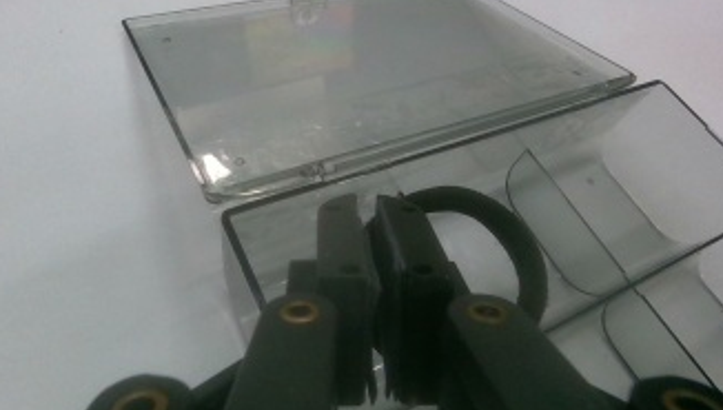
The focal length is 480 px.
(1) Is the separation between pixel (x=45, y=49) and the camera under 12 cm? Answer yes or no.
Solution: no
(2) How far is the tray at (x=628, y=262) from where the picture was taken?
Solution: around 20.5 cm
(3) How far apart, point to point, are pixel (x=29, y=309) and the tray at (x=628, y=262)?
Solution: around 21.9 cm
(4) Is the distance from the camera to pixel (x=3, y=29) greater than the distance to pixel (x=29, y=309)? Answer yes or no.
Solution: yes
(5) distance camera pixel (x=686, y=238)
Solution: around 20.9 cm
